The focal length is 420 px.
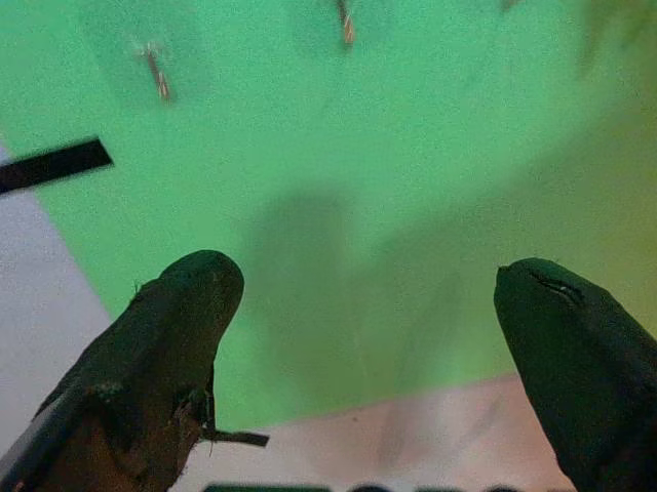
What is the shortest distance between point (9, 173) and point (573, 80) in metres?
0.30

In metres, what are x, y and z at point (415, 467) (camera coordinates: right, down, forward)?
(0.077, 0.208, 0.389)

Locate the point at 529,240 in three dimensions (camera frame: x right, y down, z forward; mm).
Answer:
(130, -4, 277)

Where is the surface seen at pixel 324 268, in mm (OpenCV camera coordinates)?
(-5, 14, 268)

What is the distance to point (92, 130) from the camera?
8.26 inches

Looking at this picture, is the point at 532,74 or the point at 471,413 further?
the point at 471,413

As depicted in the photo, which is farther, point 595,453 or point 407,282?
point 407,282

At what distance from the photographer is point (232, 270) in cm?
10.0

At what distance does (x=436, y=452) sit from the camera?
38.2 cm

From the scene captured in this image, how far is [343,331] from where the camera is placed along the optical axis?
0.971 ft

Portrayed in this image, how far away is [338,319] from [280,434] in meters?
0.12

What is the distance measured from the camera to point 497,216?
0.870 ft

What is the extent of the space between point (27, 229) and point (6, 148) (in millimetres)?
46

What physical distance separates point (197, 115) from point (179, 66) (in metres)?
0.02

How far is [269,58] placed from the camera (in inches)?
8.06

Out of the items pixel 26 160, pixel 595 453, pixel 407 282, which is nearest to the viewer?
pixel 595 453

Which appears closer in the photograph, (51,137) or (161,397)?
(161,397)

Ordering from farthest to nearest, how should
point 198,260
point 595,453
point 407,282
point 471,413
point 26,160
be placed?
point 471,413 > point 407,282 > point 26,160 > point 198,260 > point 595,453

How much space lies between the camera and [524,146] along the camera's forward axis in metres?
0.24

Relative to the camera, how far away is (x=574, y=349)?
0.236ft

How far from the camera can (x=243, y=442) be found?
0.34 meters

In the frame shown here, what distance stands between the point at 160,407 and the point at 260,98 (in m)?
0.18

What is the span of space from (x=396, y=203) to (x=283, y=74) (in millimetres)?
98
